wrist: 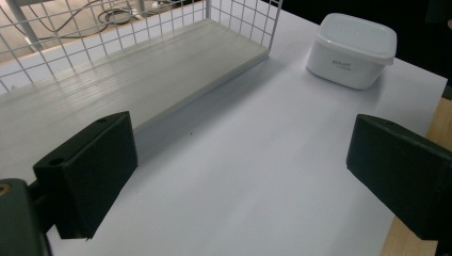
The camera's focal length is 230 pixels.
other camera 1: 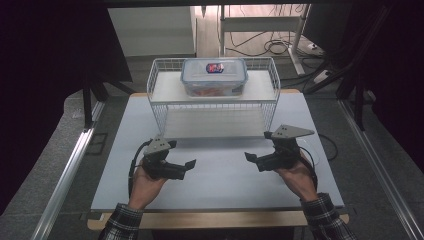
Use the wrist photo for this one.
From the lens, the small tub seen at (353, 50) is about 326 mm away.
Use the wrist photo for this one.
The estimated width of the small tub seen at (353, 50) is 110 mm.
